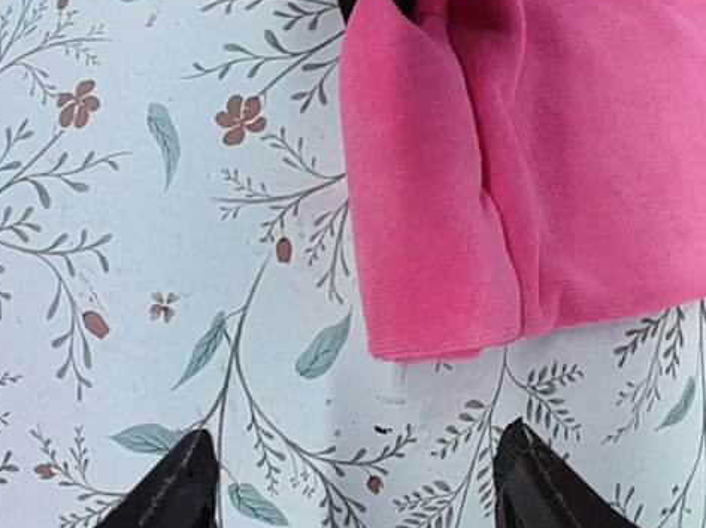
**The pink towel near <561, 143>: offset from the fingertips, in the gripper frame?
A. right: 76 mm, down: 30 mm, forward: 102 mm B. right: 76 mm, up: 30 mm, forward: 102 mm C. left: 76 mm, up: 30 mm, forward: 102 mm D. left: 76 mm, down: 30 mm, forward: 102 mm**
B.

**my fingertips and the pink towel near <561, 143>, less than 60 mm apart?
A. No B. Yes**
A.

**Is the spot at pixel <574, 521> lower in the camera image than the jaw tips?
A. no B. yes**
B.

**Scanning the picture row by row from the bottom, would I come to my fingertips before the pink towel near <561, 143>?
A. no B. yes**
B.

